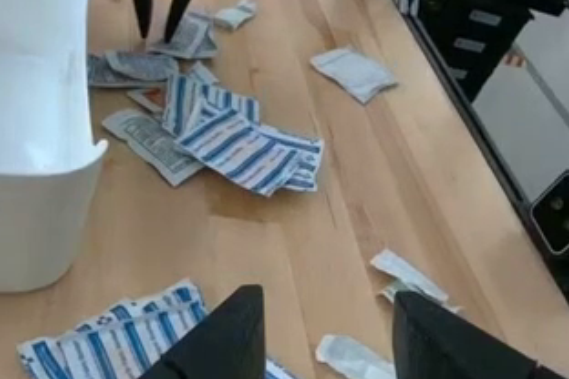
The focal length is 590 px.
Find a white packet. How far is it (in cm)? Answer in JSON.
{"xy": [352, 70], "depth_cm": 48.6}
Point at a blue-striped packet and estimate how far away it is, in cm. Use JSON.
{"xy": [247, 157], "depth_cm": 35.4}
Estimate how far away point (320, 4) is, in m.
0.558
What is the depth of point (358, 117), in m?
0.444
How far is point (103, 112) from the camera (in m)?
0.355
